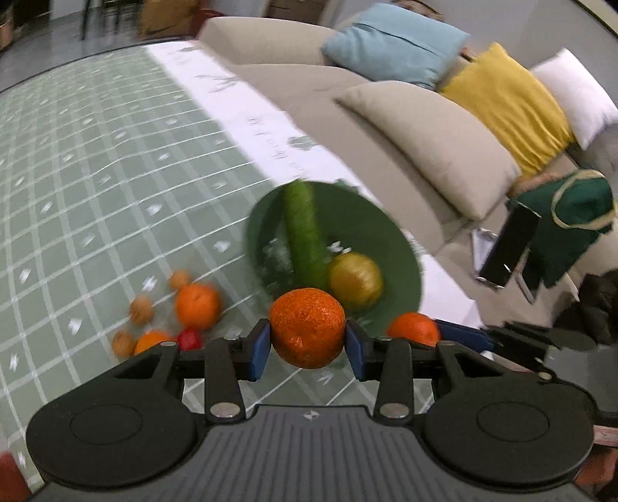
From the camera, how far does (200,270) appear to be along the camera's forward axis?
1.000ft

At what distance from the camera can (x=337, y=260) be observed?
318 mm

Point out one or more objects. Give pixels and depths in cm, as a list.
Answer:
- green bowl [371, 232]: 35.2 cm
- stand [508, 245]: 42.4 cm
- small red fruit [190, 339]: 24.1 cm
- beige sofa [348, 128]: 58.5 cm
- green checked cloth [97, 185]: 31.2 cm
- orange mandarin [307, 328]: 13.5 cm

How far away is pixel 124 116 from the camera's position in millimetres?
403

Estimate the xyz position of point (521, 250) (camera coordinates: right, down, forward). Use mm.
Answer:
(382, -13, 420)

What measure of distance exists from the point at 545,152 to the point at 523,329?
81.9cm

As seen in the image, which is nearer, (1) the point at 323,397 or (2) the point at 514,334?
(2) the point at 514,334

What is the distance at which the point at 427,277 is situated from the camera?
41.9cm

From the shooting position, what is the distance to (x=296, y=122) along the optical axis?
0.54 m

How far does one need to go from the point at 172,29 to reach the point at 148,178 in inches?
91.58

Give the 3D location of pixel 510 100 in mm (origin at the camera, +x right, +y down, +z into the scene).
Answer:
(627, -493, 636)

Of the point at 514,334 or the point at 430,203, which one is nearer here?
the point at 514,334

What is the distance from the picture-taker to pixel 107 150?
34.9 centimetres

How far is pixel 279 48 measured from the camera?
75.6 cm

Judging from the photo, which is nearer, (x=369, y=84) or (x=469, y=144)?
(x=469, y=144)

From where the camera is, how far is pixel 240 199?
0.38 meters

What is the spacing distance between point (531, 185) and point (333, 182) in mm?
659

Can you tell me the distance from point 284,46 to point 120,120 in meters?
0.64
